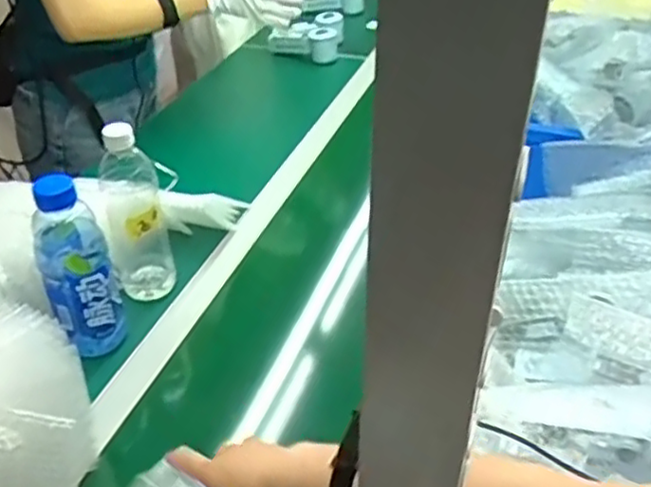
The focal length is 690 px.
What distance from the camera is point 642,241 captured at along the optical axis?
2.396 feet

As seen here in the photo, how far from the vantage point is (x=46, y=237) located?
0.71 meters

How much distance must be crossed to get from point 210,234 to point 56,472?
0.43 meters

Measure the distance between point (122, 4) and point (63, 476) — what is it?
2.274 feet

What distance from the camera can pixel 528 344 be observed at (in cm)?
71.0

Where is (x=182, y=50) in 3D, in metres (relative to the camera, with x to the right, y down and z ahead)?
(-0.318, -0.429, 1.531)

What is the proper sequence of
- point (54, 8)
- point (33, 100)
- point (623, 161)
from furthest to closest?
point (33, 100) → point (54, 8) → point (623, 161)

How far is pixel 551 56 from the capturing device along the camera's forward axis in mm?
895

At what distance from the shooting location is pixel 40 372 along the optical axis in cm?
60.2

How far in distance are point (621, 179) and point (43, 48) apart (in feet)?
2.80

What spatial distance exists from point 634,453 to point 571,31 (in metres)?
0.58

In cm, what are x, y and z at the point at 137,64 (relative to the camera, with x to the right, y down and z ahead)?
(-31.5, -29.9, 115.0)

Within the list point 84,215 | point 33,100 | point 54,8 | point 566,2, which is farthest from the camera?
point 566,2

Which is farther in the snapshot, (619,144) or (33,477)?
(619,144)

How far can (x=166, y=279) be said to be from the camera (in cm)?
85.7

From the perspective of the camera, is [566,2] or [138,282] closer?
[138,282]

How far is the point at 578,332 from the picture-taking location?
581mm

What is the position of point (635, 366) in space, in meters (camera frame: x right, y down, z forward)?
(0.260, 0.103, 0.577)

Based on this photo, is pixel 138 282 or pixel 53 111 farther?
pixel 53 111

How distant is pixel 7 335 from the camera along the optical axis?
613mm

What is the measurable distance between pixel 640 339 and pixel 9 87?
1070 mm

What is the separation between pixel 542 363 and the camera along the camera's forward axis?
699 millimetres

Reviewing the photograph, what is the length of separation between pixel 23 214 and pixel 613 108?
2.261 feet
